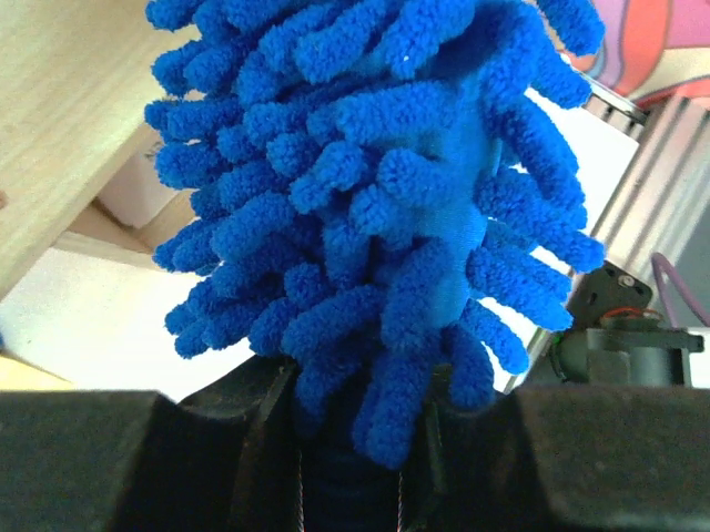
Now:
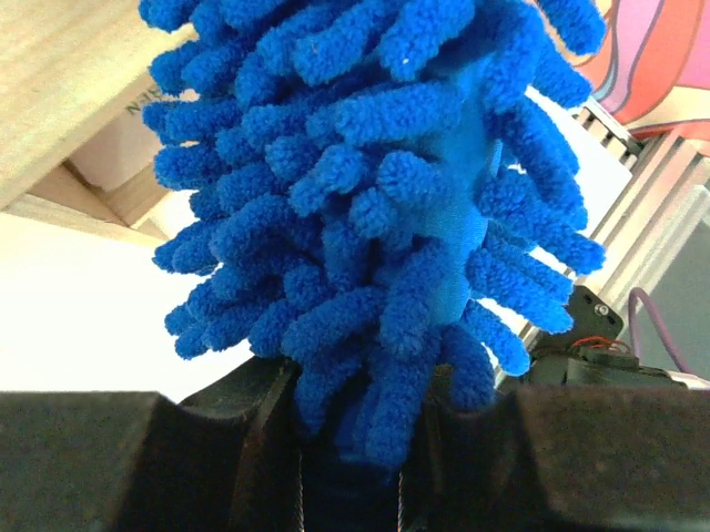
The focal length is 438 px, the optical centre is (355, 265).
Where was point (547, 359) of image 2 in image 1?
[574, 335]
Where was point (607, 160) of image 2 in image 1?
[610, 134]
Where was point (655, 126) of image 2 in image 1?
[656, 92]
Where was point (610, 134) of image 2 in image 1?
[611, 108]
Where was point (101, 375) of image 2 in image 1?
hidden
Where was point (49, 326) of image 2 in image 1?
[109, 357]
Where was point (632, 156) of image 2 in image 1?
[638, 126]
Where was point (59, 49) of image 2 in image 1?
[78, 115]
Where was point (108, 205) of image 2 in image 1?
[140, 240]
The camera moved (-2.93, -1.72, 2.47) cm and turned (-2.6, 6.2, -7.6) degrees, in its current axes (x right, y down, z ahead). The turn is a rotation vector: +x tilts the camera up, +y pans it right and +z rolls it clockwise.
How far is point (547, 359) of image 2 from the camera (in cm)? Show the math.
Same point in image 1: (574, 335)
Lens distortion: small
With the camera's turn undone = (574, 335) rotated by (2.6, -6.2, 7.6) degrees = (507, 336)
Disparity in x = 507 − 547 = -40 px
Pixels from centre = 507 − 355 = 152 px
Depth = (focal length × move right − pixels from centre × move ahead) / disparity = (438 × (-2.93) − 152 × 2.47) / (-40) = (-1283.34 − 375.44) / (-40) = -1658.78 / (-40) = 41.5 cm
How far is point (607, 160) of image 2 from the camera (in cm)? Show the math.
Same point in image 1: (610, 134)
Lens distortion: small
With the camera's turn undone = (610, 134) rotated by (2.6, -6.2, 7.6) degrees = (568, 151)
Disparity in x = 568 − 607 = -39 px
Pixels from centre = 568 − 355 = 213 px
Depth = (focal length × move right − pixels from centre × move ahead) / disparity = (438 × (-2.93) − 213 × 2.47) / (-39) = (-1283.34 − 526.11) / (-39) = -1809.45 / (-39) = 46.4 cm
